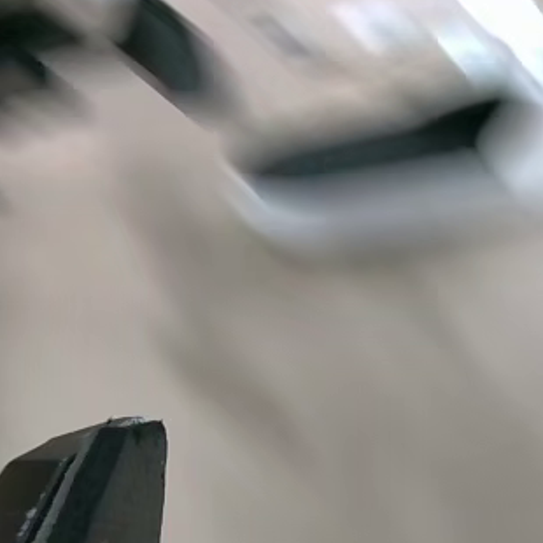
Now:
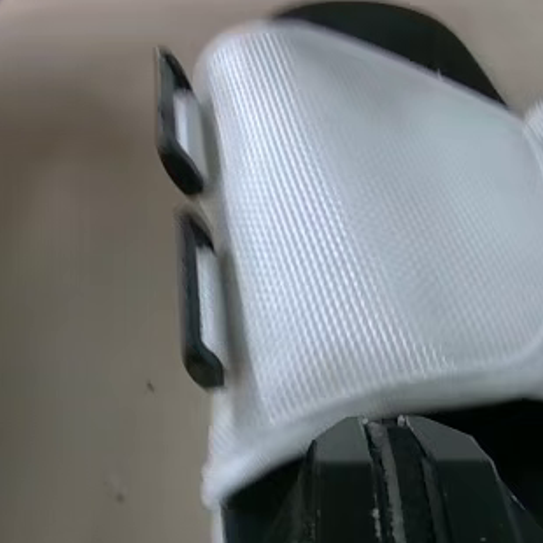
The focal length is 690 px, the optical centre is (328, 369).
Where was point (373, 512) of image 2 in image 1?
on the gripper
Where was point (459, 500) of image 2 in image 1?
on the gripper
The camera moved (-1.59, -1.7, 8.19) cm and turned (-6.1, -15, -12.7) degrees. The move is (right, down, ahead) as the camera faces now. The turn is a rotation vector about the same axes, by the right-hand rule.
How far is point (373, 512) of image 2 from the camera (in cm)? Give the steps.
In image 1: it moves with the camera, so can't triangulate
Depth ≈ 6.7 cm
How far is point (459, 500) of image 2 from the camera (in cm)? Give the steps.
In image 1: it moves with the camera, so can't triangulate
Depth ≈ 6.9 cm
